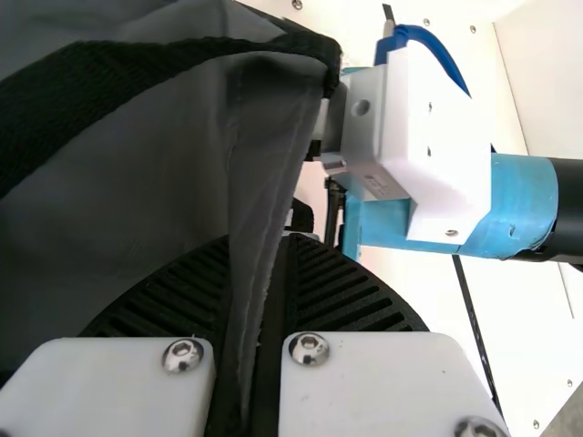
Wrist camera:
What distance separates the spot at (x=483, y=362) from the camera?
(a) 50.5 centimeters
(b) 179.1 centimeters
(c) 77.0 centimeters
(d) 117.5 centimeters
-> (a) 50.5 centimeters
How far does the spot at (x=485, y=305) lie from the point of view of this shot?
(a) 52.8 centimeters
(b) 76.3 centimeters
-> (a) 52.8 centimeters
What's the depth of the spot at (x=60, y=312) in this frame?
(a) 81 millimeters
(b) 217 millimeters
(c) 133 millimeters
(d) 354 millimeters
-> (b) 217 millimeters
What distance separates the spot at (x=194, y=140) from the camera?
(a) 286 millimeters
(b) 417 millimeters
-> (a) 286 millimeters
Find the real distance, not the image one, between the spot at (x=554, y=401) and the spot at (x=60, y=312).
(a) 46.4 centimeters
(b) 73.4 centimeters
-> (b) 73.4 centimeters
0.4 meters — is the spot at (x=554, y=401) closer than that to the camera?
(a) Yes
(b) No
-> (b) No
